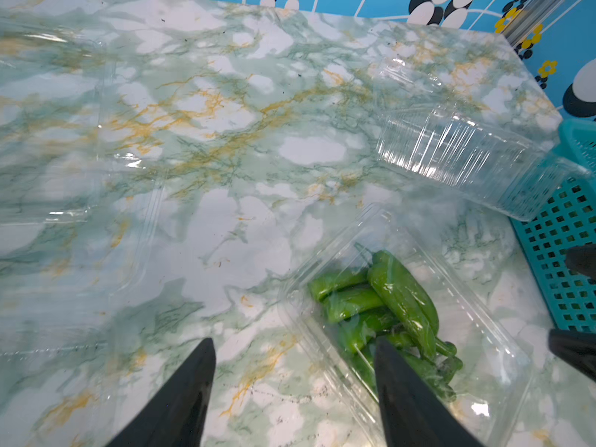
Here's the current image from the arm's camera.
**Question:** the camera and the spot at (525,332) less than 6 inches apart?
**Answer:** No.

**Question:** Does the spot at (64,195) or the teal perforated basket seen at (578,232) sit farther from the camera?
**Answer:** Probably the teal perforated basket seen at (578,232).

**Question:** The spot at (50,327) is it farther from camera than the spot at (498,48)?
**Answer:** No.

**Question:** Which is farther out, the spot at (479,117) or the spot at (92,146)?
**Answer:** the spot at (479,117)

**Question:** If I'm looking through this camera, how far away is the spot at (406,299)?
**Answer:** Around 8.9 inches.

**Question:** Based on this photo, what's the distance between the spot at (498,48) and the teal perforated basket seen at (578,232)?
**Answer:** ~18.5 inches

**Question:** How long would a straight line from the spot at (525,332) to the spot at (479,117) be?
**Answer:** They're about 12.3 inches apart.

